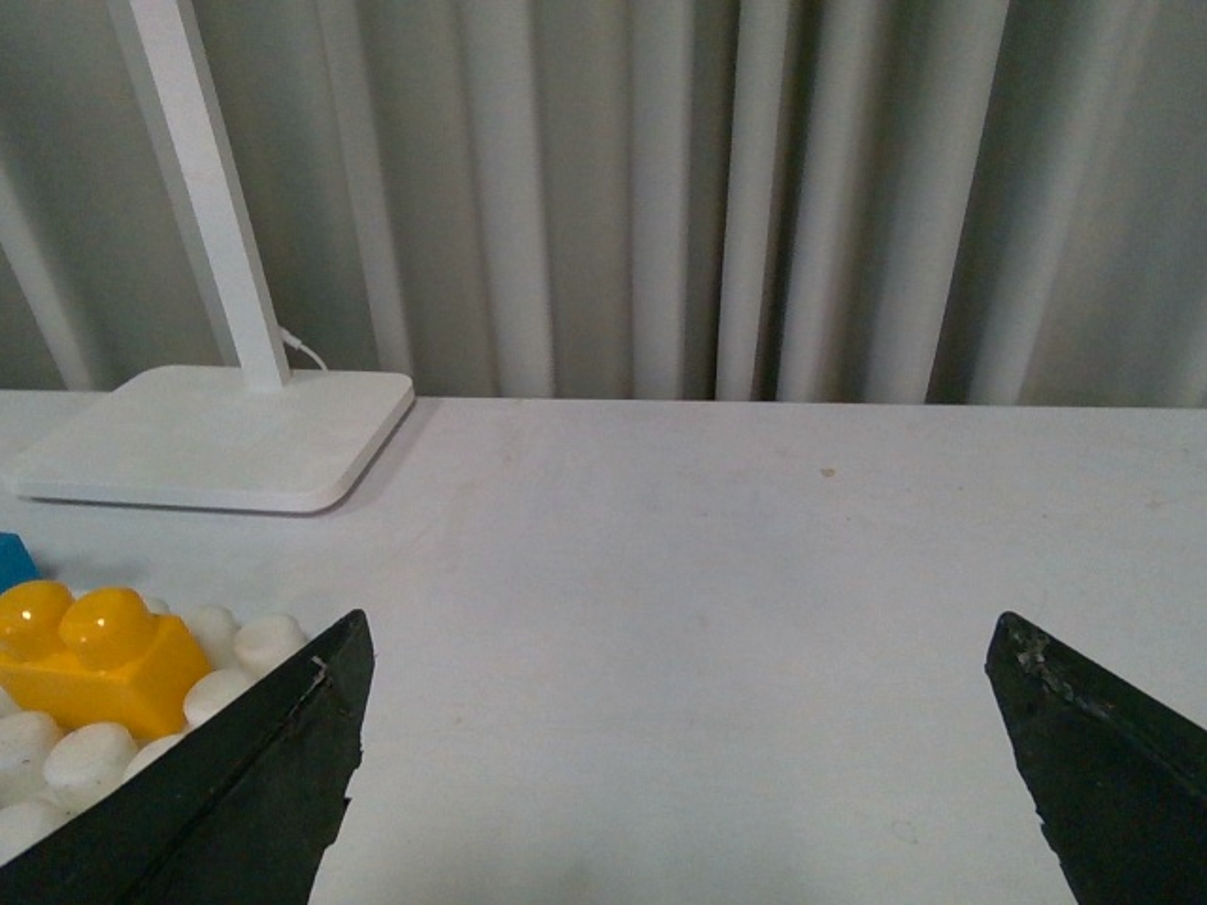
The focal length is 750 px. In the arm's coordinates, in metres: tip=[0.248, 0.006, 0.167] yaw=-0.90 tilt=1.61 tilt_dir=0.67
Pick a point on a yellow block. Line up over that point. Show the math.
Yellow block: at (95, 658)
Where the gripper would land: below the picture
Offset right in the picture: about -0.176 m
Offset up in the picture: about 0.105 m
Picture right, in the arm's axes = (cos(yaw), sin(yaw)) = (cos(-0.90), sin(-0.90)) = (0.622, -0.783)
Picture up, in the arm's axes = (-sin(yaw), cos(yaw)) = (0.783, 0.622)
Move = offset right * picture right + offset up * picture up = -0.176 * (0.622, -0.783) + 0.105 * (0.783, 0.622) = (-0.027, 0.203) m
Goal = tip + move = (0.248, 0.006) + (-0.027, 0.203) = (0.221, 0.209) m
Distance to move = sqrt((-0.027)^2 + 0.203^2) = 0.205 m
Already lined up (within 0.02 m)? 0.205 >= 0.02, so no
